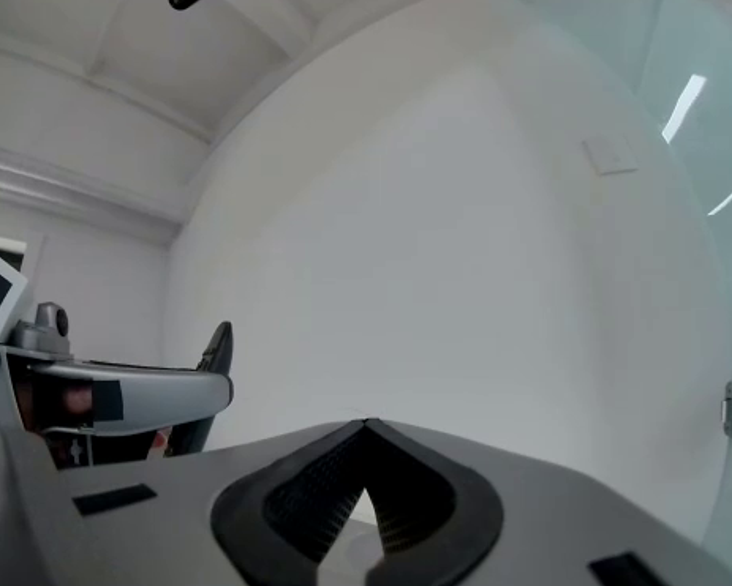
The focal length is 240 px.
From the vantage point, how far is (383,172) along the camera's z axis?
0.537 metres

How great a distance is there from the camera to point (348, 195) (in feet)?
1.911

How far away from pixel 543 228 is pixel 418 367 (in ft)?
1.075

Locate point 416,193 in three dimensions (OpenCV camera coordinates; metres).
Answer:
(0.106, -0.211, 0.481)

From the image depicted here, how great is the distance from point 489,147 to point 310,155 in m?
0.537

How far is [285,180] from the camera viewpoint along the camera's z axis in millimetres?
751

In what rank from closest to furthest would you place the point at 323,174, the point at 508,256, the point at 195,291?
1. the point at 508,256
2. the point at 323,174
3. the point at 195,291

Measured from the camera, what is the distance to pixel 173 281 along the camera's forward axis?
130.4 centimetres

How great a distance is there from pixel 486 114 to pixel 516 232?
0.286 m

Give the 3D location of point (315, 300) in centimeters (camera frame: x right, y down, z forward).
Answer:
(-12.5, 1.9, 58.2)

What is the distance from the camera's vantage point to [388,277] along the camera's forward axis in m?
0.486

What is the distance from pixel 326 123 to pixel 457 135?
0.463m

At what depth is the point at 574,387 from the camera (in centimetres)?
28.0

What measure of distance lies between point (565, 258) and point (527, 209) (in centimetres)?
10.6

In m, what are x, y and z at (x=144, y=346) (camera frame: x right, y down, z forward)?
(-1.539, 0.357, 1.282)

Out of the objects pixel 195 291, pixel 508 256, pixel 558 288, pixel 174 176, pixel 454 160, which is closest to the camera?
pixel 558 288

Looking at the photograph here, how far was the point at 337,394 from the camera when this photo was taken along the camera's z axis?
505 millimetres

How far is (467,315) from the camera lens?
1.286 feet

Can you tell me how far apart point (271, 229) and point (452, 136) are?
0.588 meters

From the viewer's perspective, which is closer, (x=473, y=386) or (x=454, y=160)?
(x=473, y=386)

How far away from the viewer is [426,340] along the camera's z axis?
1.391ft

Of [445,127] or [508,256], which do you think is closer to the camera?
[508,256]

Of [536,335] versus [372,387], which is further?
[372,387]
